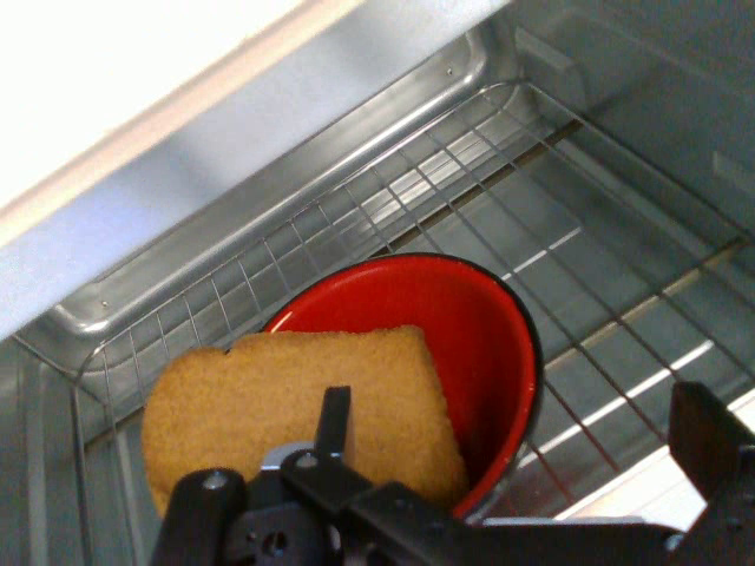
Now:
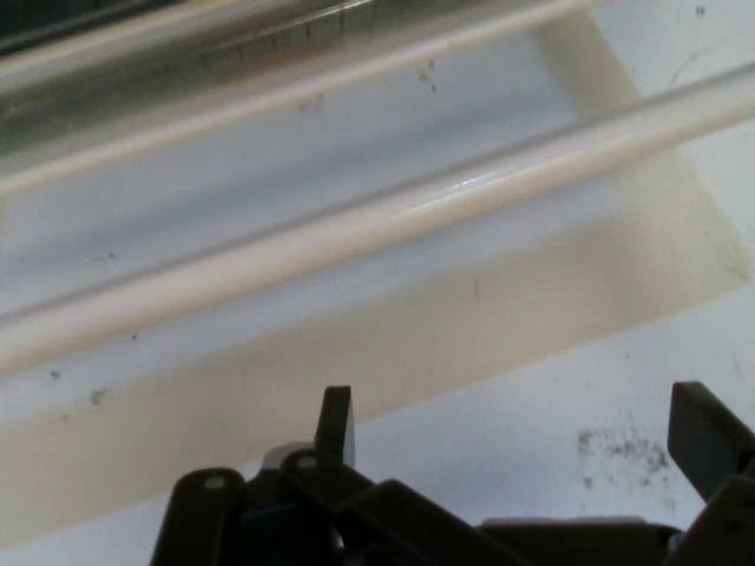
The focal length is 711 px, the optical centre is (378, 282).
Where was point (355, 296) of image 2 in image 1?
out of view
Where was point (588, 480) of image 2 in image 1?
out of view
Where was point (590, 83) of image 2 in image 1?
out of view
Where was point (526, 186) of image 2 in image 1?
out of view
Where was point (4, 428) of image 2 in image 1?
out of view
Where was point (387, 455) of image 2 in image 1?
out of view
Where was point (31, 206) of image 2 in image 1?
out of view
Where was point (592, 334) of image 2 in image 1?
out of view
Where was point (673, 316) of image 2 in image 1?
out of view
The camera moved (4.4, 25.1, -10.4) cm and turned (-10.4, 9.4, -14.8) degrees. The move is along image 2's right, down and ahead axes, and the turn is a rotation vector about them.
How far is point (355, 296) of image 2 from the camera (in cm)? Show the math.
In image 1: out of view, so can't triangulate
Depth by eye ≈ 35.5 cm
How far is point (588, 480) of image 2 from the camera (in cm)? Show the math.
In image 1: out of view, so can't triangulate
Depth by eye ≈ 29.1 cm
